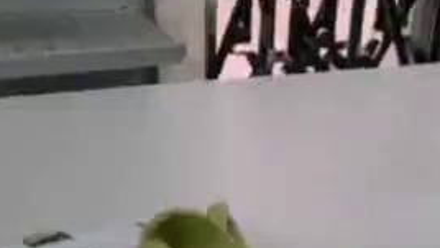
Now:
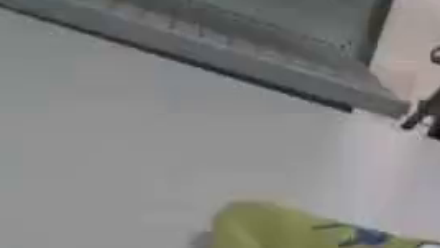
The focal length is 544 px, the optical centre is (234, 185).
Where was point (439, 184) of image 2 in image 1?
[119, 141]
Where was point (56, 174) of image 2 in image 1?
out of view
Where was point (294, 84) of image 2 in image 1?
[64, 69]
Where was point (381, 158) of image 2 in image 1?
[58, 136]
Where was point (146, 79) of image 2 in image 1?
out of view
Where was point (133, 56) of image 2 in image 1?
out of view
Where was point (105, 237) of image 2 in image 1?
out of view
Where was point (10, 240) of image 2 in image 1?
out of view
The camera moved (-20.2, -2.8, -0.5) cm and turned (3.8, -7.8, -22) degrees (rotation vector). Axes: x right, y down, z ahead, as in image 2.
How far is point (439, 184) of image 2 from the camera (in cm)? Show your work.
Same point in image 1: (119, 141)
Lens distortion: small
Corrected for the turn = (119, 141) rotated by (-3.8, 7.8, 22) degrees = (211, 152)
Parallax in x = 211 - 439 = -228 px
Pixels from centre = 211 - 234 = -23 px
Depth = (focal length · move right - pixels from centre · move ahead) / parallax = (544 · (-20.2) - (-23) · (-0.5)) / (-228) = (-10988.8 - 11.5) / (-228) = -11000.3 / (-228) = 48.2 cm
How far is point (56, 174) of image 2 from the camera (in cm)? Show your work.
Same point in image 1: out of view, so can't triangulate
Depth by eye ≈ 28.3 cm
